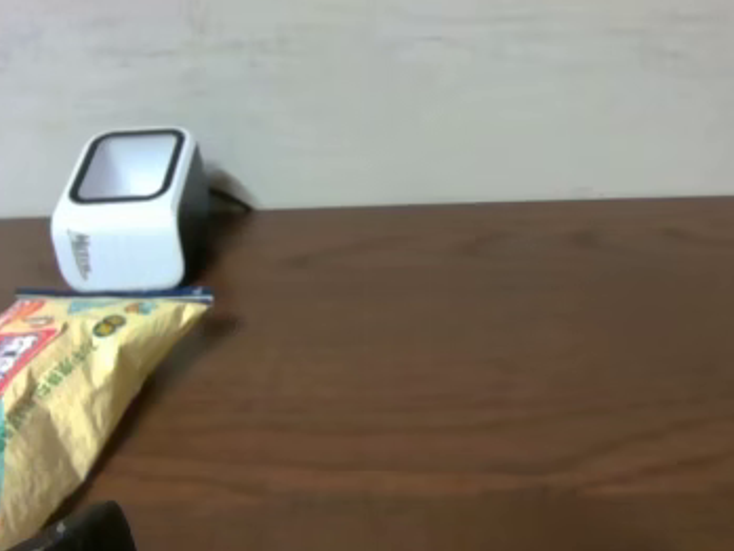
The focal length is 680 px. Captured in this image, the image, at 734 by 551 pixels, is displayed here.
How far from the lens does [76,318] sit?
15.70 inches

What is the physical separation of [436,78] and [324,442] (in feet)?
1.099

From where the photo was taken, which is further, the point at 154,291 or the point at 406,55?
the point at 406,55

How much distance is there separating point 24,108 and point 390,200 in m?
0.317

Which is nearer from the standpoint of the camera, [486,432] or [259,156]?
[486,432]

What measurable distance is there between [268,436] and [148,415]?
0.074 m

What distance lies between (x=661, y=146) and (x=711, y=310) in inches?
7.76

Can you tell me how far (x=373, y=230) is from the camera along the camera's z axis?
22.88 inches

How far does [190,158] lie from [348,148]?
13.3cm

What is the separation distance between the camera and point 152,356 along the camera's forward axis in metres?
0.400

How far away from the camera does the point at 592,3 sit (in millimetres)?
522

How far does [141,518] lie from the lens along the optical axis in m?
0.329

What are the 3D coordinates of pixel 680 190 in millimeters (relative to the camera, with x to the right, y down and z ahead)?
(278, -77, 577)

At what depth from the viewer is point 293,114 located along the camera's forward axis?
1.964ft

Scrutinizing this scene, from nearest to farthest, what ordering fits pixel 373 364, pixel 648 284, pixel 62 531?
pixel 62 531
pixel 373 364
pixel 648 284

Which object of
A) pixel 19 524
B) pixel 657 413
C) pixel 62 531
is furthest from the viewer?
pixel 657 413

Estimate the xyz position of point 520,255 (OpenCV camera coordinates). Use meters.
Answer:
(0.118, -0.015, 0.515)

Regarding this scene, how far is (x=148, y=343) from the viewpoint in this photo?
0.398 meters

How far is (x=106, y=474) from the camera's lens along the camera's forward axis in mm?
359

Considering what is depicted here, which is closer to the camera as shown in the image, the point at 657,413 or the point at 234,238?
the point at 657,413

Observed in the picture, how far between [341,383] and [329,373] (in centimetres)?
1.4

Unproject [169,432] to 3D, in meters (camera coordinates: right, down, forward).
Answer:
(-0.104, 0.084, 0.381)

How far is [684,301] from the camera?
432 millimetres
